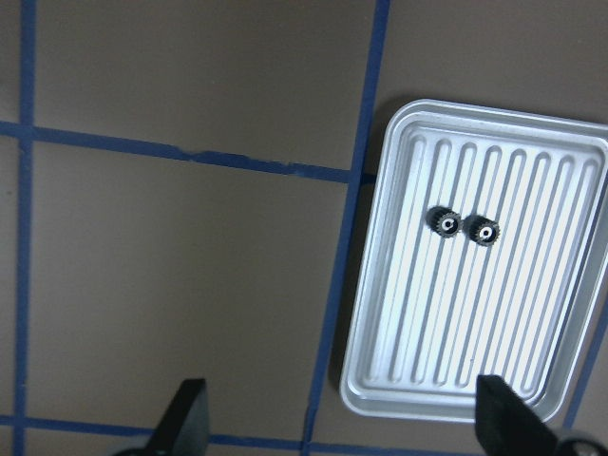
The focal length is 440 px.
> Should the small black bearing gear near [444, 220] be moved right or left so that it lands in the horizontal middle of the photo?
left
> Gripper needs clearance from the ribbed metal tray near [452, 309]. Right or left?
left
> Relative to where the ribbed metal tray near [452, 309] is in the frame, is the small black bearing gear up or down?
up
